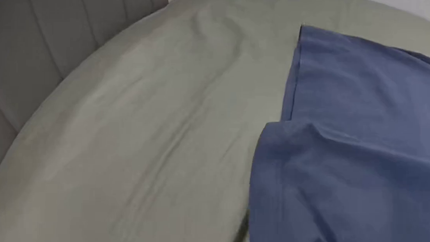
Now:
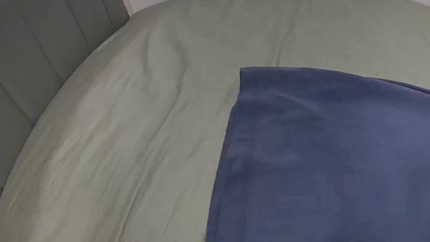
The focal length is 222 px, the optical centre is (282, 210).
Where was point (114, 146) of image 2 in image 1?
[164, 87]
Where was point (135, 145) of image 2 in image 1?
[189, 87]
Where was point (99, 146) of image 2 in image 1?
[145, 87]
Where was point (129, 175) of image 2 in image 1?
[181, 109]
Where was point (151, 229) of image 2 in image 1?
[205, 156]
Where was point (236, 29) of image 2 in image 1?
[286, 17]
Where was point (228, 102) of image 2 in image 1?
[289, 66]
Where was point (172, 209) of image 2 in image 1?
[232, 139]
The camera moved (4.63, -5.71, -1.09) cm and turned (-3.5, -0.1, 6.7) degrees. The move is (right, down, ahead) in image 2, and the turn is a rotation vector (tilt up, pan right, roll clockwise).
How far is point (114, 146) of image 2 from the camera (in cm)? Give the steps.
Same point in image 1: (164, 87)
Lens distortion: too large to triangulate
Estimated depth ≈ 19.9 cm
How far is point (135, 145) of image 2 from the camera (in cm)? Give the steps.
Same point in image 1: (189, 87)
Lens distortion: too large to triangulate
Estimated depth ≈ 19.7 cm
